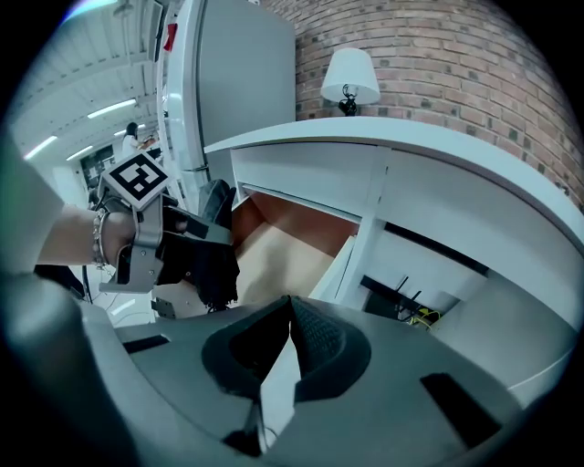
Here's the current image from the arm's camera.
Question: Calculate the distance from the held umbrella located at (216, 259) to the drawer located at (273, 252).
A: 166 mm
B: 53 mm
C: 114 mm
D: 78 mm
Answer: A

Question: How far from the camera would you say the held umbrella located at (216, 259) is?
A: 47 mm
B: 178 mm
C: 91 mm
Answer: B

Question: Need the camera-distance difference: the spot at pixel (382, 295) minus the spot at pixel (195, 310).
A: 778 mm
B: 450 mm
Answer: B

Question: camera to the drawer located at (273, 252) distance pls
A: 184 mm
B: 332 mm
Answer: B

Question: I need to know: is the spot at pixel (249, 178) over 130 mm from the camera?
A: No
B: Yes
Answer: B

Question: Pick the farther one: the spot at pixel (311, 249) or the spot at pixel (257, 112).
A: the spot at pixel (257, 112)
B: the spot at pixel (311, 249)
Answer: A

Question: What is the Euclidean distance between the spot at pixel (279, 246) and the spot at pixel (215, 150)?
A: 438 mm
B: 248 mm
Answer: B

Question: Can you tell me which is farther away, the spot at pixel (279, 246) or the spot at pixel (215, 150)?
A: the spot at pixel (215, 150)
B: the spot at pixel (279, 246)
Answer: B

